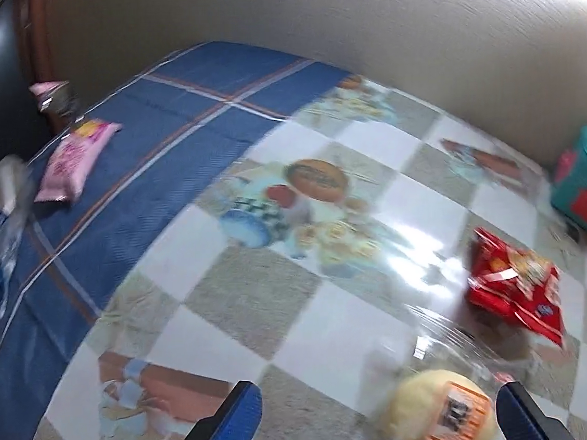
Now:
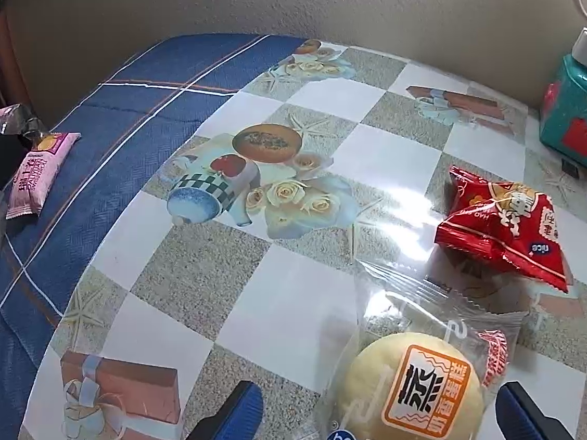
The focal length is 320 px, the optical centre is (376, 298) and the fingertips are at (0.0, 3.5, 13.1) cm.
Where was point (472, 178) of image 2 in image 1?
[493, 240]
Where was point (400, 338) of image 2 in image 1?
[438, 375]
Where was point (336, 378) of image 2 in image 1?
[380, 402]
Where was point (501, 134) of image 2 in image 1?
[518, 195]
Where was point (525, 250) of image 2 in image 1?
[534, 312]
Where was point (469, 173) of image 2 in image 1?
[490, 235]
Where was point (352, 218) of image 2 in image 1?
[393, 265]
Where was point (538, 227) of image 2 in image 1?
[546, 293]
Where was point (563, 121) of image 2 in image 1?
[573, 190]
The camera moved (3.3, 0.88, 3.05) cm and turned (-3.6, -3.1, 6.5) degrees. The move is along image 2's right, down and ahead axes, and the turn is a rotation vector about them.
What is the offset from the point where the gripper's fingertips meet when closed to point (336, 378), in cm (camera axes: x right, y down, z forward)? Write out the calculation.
Match in image 1: (380, 402)
Lens distortion: small
Corrected for the turn = (380, 402) rotated by (3.6, 3.1, -6.5) degrees = (408, 378)
Parallax in x = 408 − 336 = 72 px
Pixels from centre = 408 − 376 = 32 px
Depth = (focal length × move right − pixels from centre × move ahead) / parallax = (320 × 3.3 − 32 × 3.05) / 72 = (1056 − 97.6) / 72 = 958.4 / 72 = 13.3 cm
Right of the camera = (x − centre x) × depth / focal length = (336 − 376) × 13.3 / 320 = -1.7 cm
Down from the camera = (y − centre y) × depth / focal length = (378 − 298) × 13.3 / 320 = 3.3 cm
From the fingertips = (right, down, depth) − fingertips = (-1.7, 3.3, 13.3) − (0.0, 3.5, 13.1) = (-1.7, -0.2, 0.2) cm
Would the fingertips close on that exact spot? yes
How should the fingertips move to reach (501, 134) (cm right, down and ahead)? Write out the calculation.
Match in image 1: (518, 195)
Lens distortion: too large to triangulate
Estimated depth ≈ 23.7 cm
Right of the camera ≈ 10.8 cm
Down from the camera ≈ -14.3 cm
From the fingertips = (right, down, depth) − fingertips = (10.8, -14.3, 23.7) − (0.0, 3.5, 13.1) = (10.8, -17.8, 10.6) cm
Would the fingertips close on that exact spot? no
